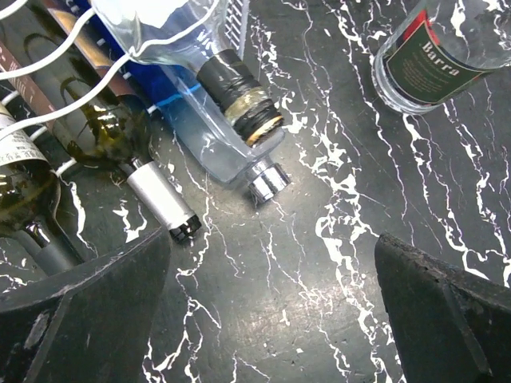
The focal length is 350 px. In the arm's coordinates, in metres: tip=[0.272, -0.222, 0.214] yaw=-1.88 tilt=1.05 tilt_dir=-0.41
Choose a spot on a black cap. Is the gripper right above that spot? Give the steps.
Black cap: at (184, 231)
Where the gripper would land: (238, 244)
Gap right in the image ~ -0.048 m
Gap up in the image ~ 0.010 m
Image right, in the arm's axes = (cos(yaw), sin(yaw)) = (cos(-1.88), sin(-1.88)) = (-0.304, -0.953)
Image up, in the arm's axes = (-sin(yaw), cos(yaw)) = (0.953, -0.304)
Move = gap right * image right + gap up * image up = -0.048 * (-0.304, -0.953) + 0.010 * (0.953, -0.304) = (0.024, 0.043) m
Target = tip + move = (0.272, -0.222) + (0.024, 0.043) = (0.296, -0.179) m
Length of the move = sqrt(0.024**2 + 0.043**2) = 0.049 m
Lined up (within 0.02 m)? 0.049 >= 0.02, so no
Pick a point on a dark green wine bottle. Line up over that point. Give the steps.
Dark green wine bottle: at (3, 201)
Where the gripper would land: (238, 244)
Gap right in the image ~ -0.178 m
Gap up in the image ~ 0.029 m
Image right, in the arm's axes = (cos(yaw), sin(yaw)) = (cos(-1.88), sin(-1.88)) = (-0.304, -0.953)
Image up, in the arm's axes = (-sin(yaw), cos(yaw)) = (0.953, -0.304)
Move = gap right * image right + gap up * image up = -0.178 * (-0.304, -0.953) + 0.029 * (0.953, -0.304) = (0.082, 0.161) m
Target = tip + move = (0.272, -0.222) + (0.082, 0.161) = (0.354, -0.061) m
Length of the move = sqrt(0.082**2 + 0.161**2) = 0.181 m
Lined up before the move (within 0.02 m)? 0.181 >= 0.02, so no
